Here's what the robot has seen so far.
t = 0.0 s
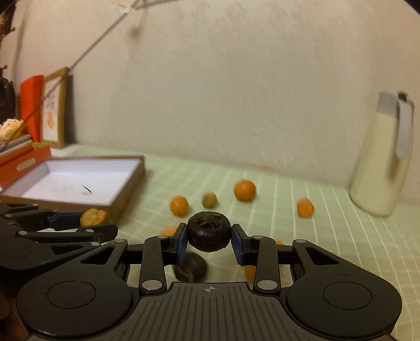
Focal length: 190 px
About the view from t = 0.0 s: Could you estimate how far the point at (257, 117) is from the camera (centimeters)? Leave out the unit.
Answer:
47
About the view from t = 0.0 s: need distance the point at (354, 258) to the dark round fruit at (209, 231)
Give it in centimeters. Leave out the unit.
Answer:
26
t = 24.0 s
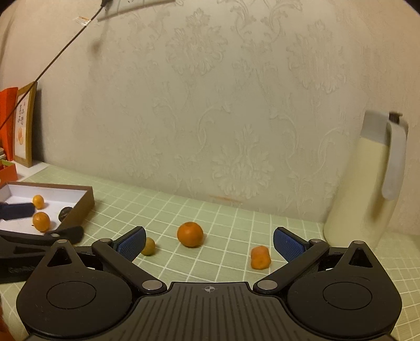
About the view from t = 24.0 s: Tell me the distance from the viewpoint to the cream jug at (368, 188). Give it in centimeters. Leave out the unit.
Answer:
24
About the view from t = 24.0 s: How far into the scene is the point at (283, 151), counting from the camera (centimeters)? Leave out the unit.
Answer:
39
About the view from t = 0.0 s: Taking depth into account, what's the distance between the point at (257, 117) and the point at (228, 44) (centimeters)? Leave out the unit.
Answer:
21
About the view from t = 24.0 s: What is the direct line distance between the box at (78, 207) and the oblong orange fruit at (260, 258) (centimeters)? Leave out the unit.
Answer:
33
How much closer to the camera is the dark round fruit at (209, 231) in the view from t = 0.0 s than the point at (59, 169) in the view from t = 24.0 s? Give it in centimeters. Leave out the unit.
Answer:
40
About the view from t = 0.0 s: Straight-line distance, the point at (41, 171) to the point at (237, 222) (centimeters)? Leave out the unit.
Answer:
54
